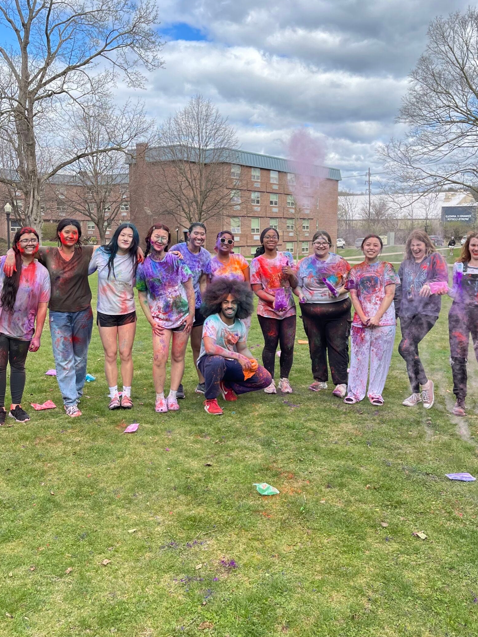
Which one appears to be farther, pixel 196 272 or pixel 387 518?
pixel 196 272

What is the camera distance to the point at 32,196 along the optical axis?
23.5m

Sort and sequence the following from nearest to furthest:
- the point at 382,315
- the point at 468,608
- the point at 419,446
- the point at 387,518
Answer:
the point at 468,608 < the point at 387,518 < the point at 419,446 < the point at 382,315

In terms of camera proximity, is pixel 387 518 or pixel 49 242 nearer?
pixel 387 518

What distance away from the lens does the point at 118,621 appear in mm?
2430

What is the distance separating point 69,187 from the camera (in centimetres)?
3802

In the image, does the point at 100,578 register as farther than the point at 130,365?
No

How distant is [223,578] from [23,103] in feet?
82.5

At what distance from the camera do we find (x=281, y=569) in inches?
110

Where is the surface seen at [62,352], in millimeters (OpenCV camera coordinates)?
(-1722, 329, 5050)

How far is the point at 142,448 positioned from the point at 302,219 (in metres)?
49.4

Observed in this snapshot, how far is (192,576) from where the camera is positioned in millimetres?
2731

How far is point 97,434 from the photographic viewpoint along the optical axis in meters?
4.66

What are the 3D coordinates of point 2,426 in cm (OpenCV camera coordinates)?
(-221, 100, 485)

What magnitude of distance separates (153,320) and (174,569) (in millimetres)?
2738

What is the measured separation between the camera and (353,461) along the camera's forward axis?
161 inches

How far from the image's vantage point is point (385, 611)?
2.48 metres

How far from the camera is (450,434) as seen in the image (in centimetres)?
465

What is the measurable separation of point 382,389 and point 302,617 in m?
3.41

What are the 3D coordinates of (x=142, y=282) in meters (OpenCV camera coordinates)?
(-0.96, -0.36, 5.08)

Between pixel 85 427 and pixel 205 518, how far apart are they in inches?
79.0

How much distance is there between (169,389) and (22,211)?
98.0 ft

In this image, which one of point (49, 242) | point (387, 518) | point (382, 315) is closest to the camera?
point (387, 518)
